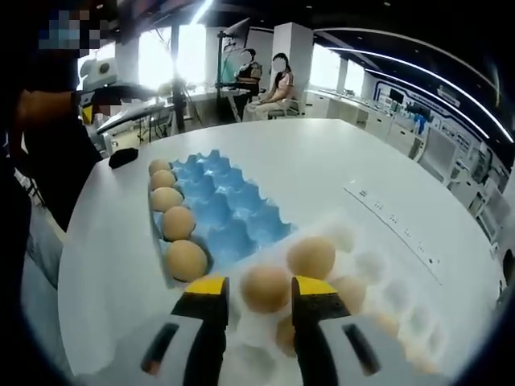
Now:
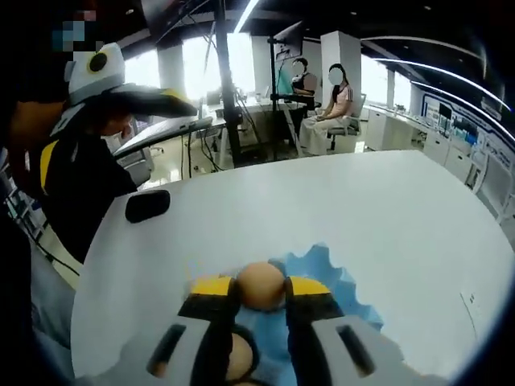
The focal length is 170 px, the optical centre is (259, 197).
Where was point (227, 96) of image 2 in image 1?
[175, 87]
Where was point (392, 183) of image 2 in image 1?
[289, 134]
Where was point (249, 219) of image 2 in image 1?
[184, 153]
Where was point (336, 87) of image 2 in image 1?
[279, 74]
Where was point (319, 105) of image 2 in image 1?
[264, 91]
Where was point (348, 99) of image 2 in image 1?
[288, 84]
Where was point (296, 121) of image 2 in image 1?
[240, 106]
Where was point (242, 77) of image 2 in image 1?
[191, 68]
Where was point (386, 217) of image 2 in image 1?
[272, 148]
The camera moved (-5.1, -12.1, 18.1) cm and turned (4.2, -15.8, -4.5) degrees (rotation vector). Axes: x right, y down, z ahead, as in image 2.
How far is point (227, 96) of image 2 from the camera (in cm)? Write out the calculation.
In image 1: (175, 87)
Lens distortion: too large to triangulate
Depth by eye ≈ 44.1 cm
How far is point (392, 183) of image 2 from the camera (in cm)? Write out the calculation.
In image 1: (289, 134)
Lens distortion: too large to triangulate
Depth by eye ≈ 29.5 cm
